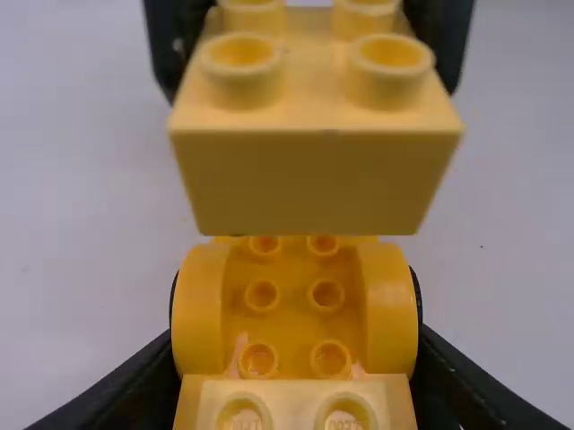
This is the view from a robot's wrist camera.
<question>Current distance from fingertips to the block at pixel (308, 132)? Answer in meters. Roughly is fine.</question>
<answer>From the end effector fingertips to the block at pixel (308, 132) it is 0.07 meters.</answer>
